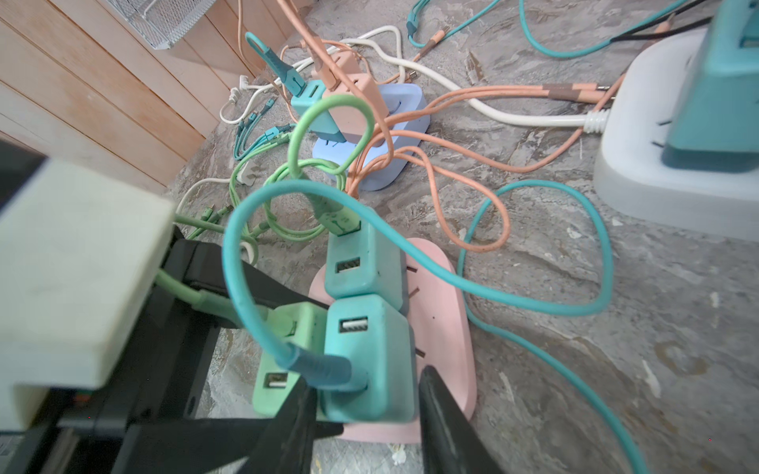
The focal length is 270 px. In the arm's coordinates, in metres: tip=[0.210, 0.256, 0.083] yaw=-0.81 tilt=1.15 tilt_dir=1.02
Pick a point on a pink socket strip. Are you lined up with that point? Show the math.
Pink socket strip: at (448, 328)
Spot straight below the gripper: (357, 382)
Offset right in the picture ≈ 0.026 m
Offset up in the picture ≈ 0.025 m
Picture right, in the arm's axes = (cos(yaw), sin(yaw)) = (cos(-0.81), sin(-0.81)) = (0.689, -0.724)
Picture up, in the arm's axes = (-sin(yaw), cos(yaw)) = (0.724, 0.689)
Move = offset right · picture right + offset up · picture up = 0.026 · (0.689, -0.724) + 0.025 · (0.724, 0.689) = (0.036, -0.002) m
New position = tip + move = (0.210, 0.256) + (0.036, -0.002) = (0.246, 0.254) m
Length of the move = √(0.036² + (-0.002)²) = 0.036 m
Lined up (within 0.02 m)? 0.036 ≥ 0.02, so no
